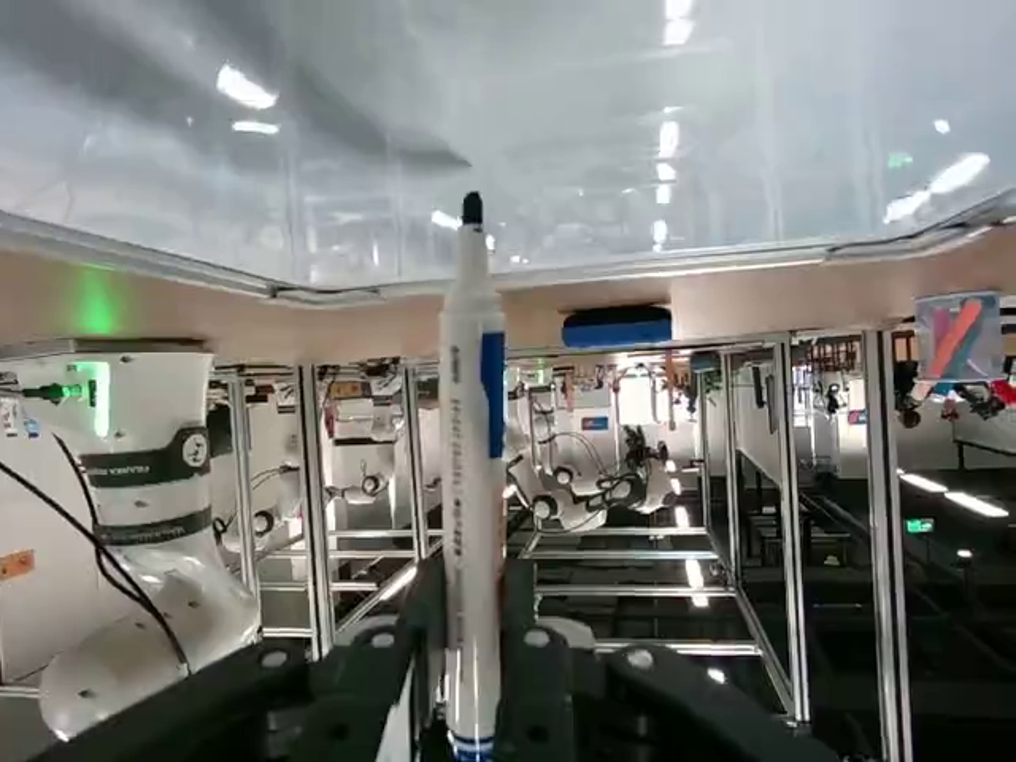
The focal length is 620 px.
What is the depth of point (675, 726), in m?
0.09
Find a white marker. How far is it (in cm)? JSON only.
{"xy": [470, 318], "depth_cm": 12.9}
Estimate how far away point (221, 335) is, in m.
0.64
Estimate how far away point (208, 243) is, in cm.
18.9
